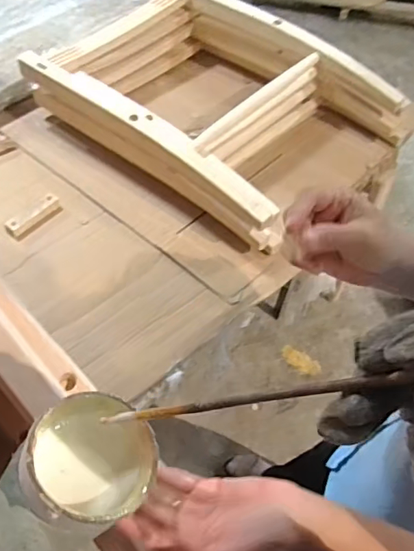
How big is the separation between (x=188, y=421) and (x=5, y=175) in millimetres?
844

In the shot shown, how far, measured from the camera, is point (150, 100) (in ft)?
4.07

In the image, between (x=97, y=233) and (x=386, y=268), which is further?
(x=97, y=233)

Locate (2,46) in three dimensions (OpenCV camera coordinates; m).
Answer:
(-0.480, -0.525, 1.219)

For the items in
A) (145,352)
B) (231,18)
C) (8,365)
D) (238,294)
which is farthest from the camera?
(231,18)

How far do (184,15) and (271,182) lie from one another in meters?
0.49

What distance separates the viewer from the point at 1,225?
3.023 feet

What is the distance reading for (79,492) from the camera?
0.982 ft

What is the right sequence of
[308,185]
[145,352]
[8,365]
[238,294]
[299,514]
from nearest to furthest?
1. [299,514]
2. [8,365]
3. [145,352]
4. [238,294]
5. [308,185]

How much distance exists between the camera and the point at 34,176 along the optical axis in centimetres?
103.2

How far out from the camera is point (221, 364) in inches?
33.43

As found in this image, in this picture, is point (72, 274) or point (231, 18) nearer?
point (72, 274)

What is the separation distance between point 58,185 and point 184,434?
817 millimetres

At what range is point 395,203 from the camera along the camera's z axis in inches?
83.41

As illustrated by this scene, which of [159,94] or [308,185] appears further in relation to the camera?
[159,94]

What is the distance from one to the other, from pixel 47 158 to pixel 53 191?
0.342 feet

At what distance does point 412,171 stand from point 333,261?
83.73 inches

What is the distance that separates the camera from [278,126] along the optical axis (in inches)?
46.02

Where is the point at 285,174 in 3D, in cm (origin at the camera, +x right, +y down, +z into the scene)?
(15.3, -19.8, 111.9)

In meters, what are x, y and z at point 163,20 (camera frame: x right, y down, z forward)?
(-0.107, -0.560, 1.235)

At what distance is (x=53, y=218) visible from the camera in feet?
3.13

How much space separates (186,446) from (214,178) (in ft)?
2.83

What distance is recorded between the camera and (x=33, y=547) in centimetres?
28.7
